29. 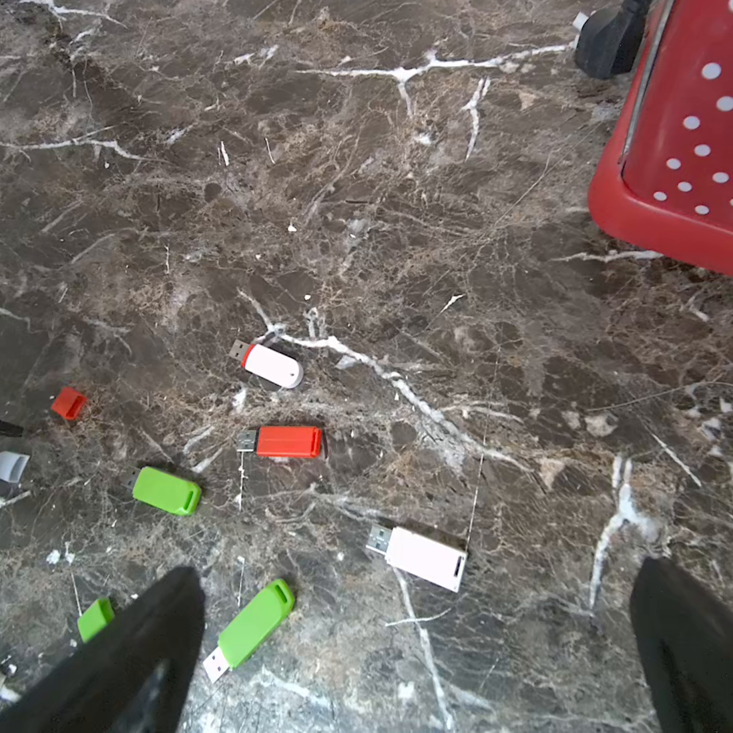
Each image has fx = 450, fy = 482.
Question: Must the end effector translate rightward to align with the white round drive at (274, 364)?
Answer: no

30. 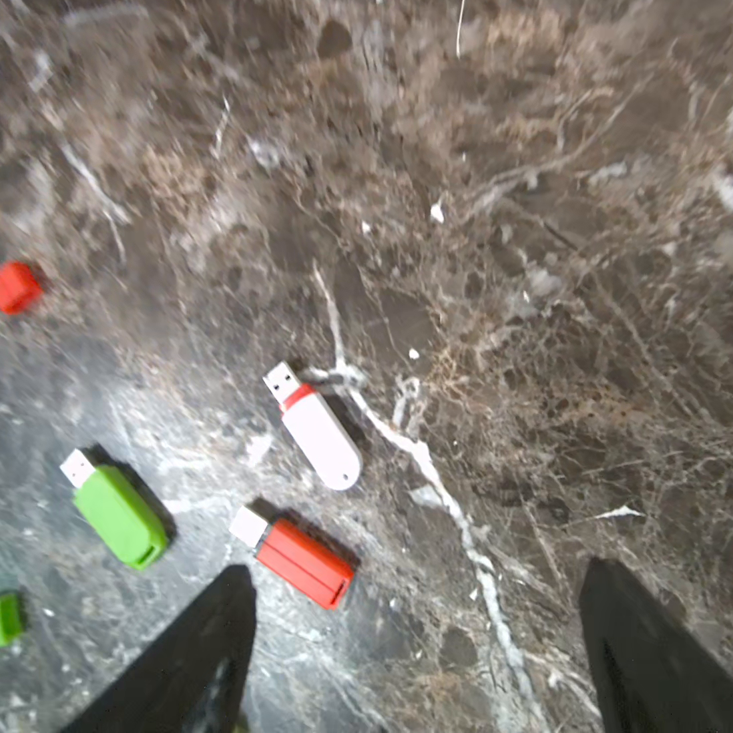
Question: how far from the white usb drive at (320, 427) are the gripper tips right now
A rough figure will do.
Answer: approximately 4 inches

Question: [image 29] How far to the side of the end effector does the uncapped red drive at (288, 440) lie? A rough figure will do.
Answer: left by 3 inches

